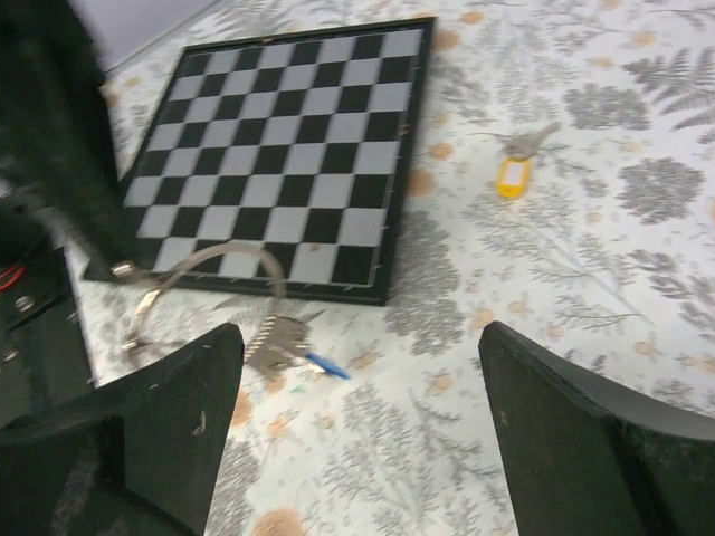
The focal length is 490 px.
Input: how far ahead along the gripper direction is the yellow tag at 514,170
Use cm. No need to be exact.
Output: Roughly 25 cm.
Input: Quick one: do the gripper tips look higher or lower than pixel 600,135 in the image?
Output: In the image, the gripper tips appear lower than pixel 600,135.
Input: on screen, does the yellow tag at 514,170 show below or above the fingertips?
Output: The yellow tag at 514,170 appears above the fingertips in the shot.
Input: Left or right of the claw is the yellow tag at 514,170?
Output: Right, that's it.
